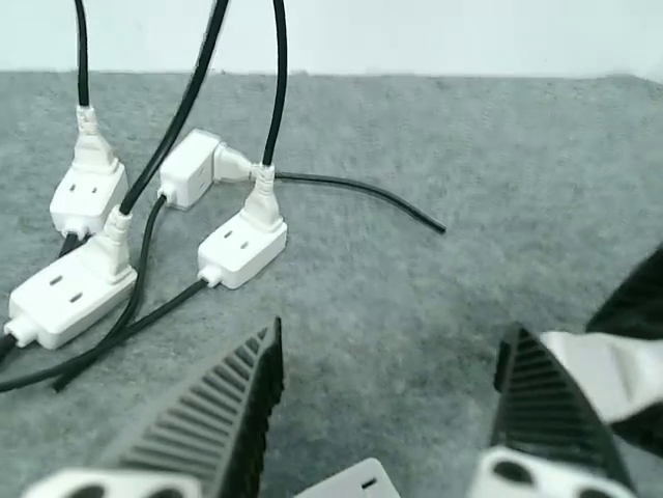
The point at (x=231, y=233) is how far from the camera?
(a) 0.132 meters
(b) 0.220 meters
=> b
Tell me which of the plug at (x=233, y=166) and the point at (x=46, y=72) is more distant from the lens.
(a) the plug at (x=233, y=166)
(b) the point at (x=46, y=72)
=> b
Distance from camera to the point at (x=394, y=304): does it exceed 0.3 meters?
(a) No
(b) Yes
=> a
